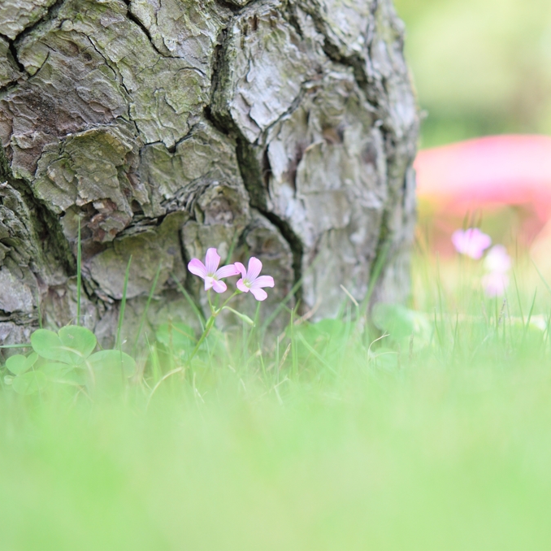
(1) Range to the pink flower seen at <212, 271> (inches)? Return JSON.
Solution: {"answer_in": 13.6}
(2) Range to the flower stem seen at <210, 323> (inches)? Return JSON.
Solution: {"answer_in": 13.3}
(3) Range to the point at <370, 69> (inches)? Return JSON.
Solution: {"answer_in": 16.2}
